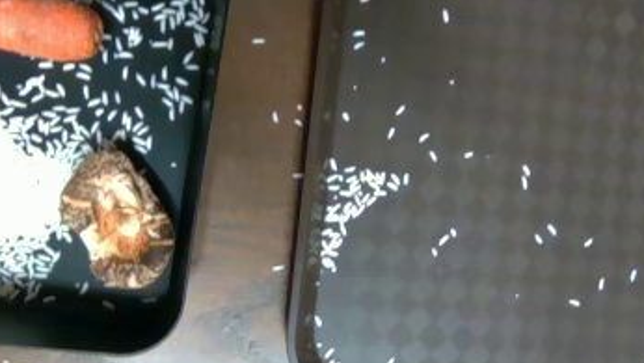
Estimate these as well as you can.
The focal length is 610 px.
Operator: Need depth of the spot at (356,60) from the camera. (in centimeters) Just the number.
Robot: 31.5
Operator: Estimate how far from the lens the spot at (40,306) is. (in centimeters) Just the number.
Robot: 29.1
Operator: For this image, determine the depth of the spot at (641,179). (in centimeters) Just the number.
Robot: 33.9
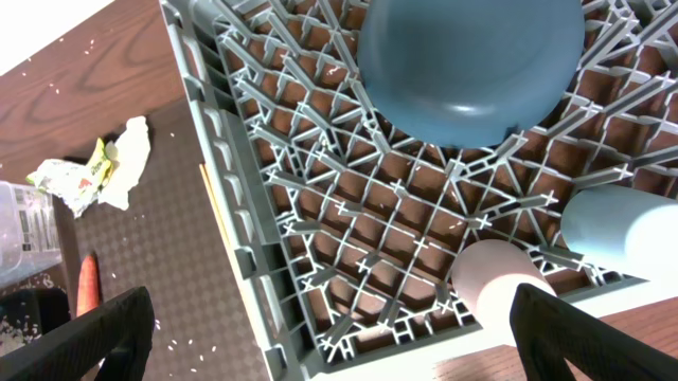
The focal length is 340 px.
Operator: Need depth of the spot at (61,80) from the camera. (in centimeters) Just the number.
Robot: 54.0
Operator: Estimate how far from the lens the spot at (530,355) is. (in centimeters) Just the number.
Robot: 8.7
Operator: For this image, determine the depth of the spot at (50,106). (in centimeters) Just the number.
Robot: 54.1
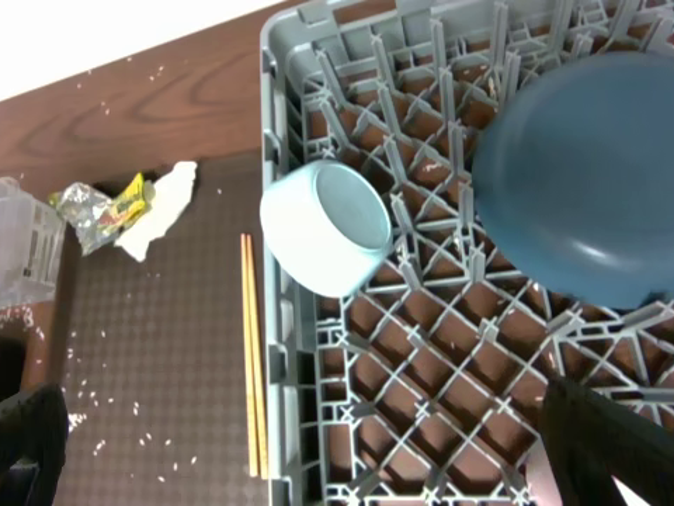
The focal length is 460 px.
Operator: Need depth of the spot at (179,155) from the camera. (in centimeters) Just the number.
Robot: 55.6
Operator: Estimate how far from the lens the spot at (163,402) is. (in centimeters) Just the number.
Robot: 46.3
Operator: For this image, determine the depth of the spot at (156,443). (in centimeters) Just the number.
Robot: 45.3
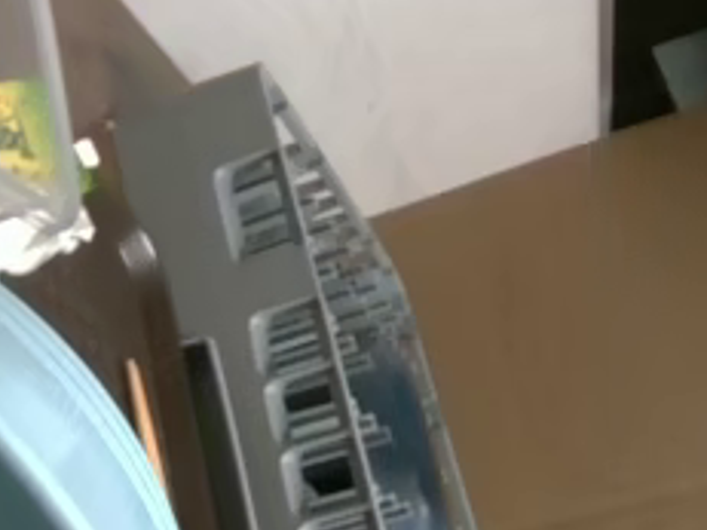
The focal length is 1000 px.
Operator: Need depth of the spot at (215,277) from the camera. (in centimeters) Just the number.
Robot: 56.9
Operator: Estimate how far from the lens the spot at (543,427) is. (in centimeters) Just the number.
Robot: 115.2
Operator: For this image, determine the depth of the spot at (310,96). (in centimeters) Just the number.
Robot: 95.2
